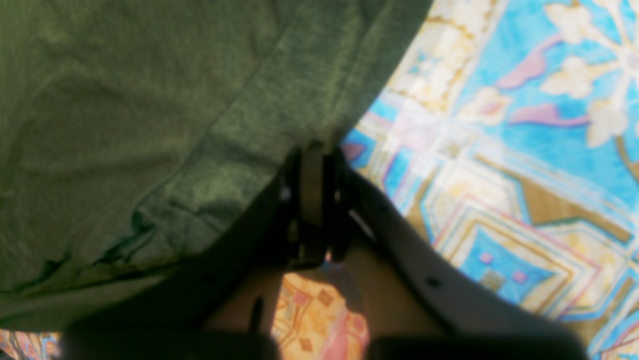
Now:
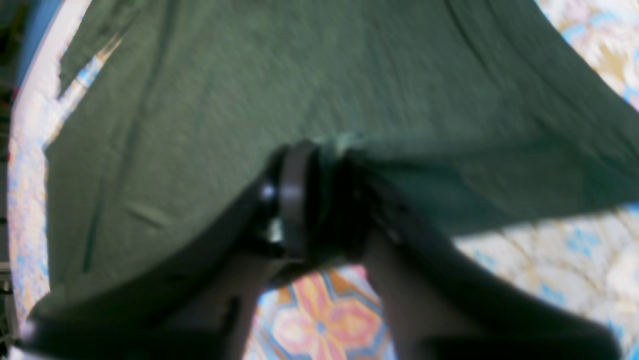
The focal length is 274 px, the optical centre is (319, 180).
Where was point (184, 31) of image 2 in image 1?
out of view
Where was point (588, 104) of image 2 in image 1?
out of view
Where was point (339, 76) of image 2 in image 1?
out of view
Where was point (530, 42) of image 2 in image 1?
out of view
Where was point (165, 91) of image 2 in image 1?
out of view
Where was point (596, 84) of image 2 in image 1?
out of view
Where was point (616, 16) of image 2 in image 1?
out of view
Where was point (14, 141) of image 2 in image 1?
out of view
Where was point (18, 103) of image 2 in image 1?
out of view
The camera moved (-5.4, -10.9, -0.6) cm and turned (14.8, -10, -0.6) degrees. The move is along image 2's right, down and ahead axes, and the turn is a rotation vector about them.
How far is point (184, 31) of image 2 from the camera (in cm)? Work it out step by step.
In image 1: out of view, so can't triangulate
Estimated depth ≈ 28.5 cm
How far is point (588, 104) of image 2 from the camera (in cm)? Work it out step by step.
In image 1: out of view, so can't triangulate
Estimated depth ≈ 11.6 cm
